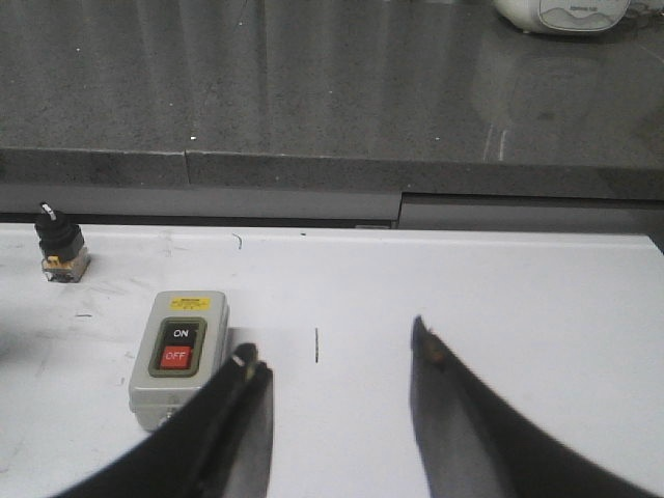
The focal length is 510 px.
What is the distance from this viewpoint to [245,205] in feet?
1.825

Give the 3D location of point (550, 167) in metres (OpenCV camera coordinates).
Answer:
(0.222, -0.070, 0.516)

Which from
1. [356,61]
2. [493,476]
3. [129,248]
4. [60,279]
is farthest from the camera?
[356,61]

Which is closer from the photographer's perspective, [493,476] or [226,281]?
[493,476]

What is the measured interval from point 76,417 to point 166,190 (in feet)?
0.798

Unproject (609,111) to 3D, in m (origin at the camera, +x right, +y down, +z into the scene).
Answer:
(0.340, -0.152, 0.625)

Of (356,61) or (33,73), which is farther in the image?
(356,61)

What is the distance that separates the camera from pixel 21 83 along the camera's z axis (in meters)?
0.604

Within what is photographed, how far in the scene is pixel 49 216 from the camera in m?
0.446

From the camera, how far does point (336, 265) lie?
522 millimetres

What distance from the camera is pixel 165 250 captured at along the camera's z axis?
525 millimetres

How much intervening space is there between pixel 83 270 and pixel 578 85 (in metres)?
0.645

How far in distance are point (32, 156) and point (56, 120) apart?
60 millimetres

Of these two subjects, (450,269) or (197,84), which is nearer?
(450,269)

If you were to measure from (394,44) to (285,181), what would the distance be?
38.7cm

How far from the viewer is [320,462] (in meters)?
0.359

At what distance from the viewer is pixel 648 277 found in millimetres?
533

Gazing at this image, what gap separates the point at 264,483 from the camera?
107 millimetres

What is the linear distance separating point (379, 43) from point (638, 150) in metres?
0.405

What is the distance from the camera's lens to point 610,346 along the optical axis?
45.5 centimetres

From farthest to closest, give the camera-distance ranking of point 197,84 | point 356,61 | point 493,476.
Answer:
point 356,61 → point 197,84 → point 493,476

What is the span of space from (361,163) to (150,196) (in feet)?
0.742

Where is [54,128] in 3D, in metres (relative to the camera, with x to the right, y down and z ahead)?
(-0.277, -0.110, 0.521)
